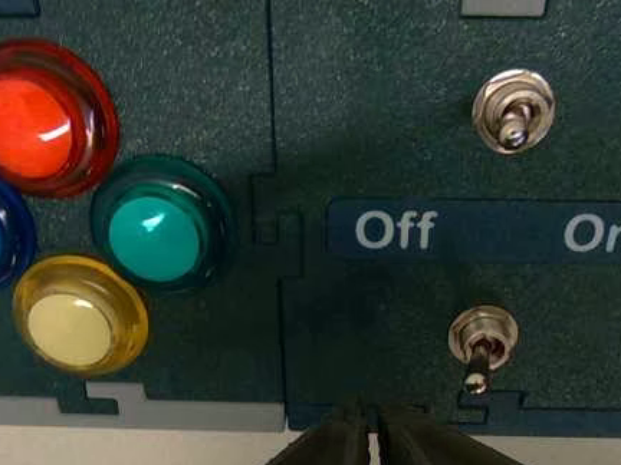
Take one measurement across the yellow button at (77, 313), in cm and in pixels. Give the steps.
Real span ≈ 3.2 cm
Opposite edges: (29, 270), (130, 362)
Apparent span = √((130 - 29)² + (362 - 270)²) = 137 px
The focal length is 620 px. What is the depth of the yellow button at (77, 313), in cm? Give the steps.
Depth = focal length × real span / apparent span = 620 × 3.2 / 137 = 14.5 cm
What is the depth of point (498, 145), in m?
0.130
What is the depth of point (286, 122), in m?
0.131
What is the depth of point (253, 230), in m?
0.143
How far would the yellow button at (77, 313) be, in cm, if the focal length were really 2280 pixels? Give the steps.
Depth = focal length × real span / apparent span = 2280 × 3.2 / 137 = 53.3 cm
